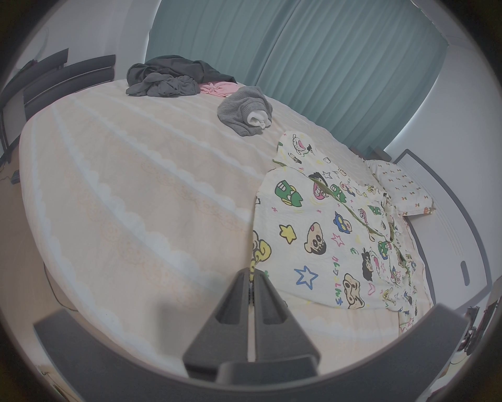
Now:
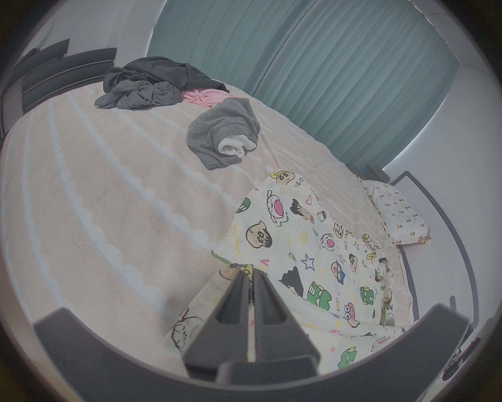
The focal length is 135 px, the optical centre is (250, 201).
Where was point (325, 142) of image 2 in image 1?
[326, 127]
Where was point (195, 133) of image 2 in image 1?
[227, 110]
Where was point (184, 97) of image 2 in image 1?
[201, 89]
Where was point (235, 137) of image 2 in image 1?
[259, 111]
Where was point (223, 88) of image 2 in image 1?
[233, 80]
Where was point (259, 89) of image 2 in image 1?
[259, 81]
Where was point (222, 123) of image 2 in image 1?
[249, 101]
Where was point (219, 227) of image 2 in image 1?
[260, 167]
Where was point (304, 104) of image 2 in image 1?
[303, 93]
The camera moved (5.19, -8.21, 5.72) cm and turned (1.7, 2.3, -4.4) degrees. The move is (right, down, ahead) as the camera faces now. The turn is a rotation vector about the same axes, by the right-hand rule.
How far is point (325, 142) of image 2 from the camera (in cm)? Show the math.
Same point in image 1: (326, 127)
Lens distortion: too large to triangulate
Depth ≈ 129.5 cm
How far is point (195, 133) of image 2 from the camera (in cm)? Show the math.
Same point in image 1: (227, 110)
Lens distortion: too large to triangulate
Depth ≈ 22.2 cm
